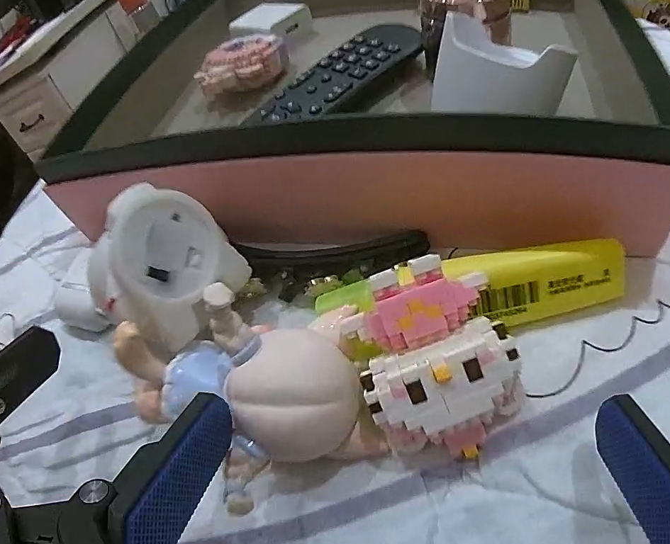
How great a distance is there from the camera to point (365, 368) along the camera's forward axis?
0.12 meters

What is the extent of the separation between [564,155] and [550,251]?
3.1cm

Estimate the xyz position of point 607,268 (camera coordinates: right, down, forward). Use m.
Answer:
(0.087, -0.001, 0.122)

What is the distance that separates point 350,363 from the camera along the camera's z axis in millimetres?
120

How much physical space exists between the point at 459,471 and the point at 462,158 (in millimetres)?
93

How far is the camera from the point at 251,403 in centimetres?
11.7

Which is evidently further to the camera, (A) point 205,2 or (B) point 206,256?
(A) point 205,2

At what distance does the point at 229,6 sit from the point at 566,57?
0.30 m

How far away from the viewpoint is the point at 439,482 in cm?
11.4

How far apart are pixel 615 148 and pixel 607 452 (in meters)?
0.09

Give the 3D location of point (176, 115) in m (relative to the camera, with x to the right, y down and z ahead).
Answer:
(-0.110, -0.103, 0.268)

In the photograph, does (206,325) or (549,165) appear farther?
(206,325)

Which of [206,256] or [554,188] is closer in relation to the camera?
[554,188]

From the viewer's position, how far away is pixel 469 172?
0.13 m

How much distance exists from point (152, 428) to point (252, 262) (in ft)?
0.25

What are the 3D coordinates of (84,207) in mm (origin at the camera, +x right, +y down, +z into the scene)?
(-130, -32, 196)

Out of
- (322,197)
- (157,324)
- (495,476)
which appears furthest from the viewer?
(322,197)

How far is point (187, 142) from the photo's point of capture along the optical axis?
0.479 ft

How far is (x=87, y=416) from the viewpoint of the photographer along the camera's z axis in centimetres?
15.9

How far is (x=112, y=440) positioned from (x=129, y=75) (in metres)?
0.21

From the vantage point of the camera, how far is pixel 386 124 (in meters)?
0.12

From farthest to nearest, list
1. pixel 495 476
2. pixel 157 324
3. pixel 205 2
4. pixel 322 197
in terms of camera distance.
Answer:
1. pixel 205 2
2. pixel 322 197
3. pixel 157 324
4. pixel 495 476

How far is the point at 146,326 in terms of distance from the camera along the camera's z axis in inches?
5.13
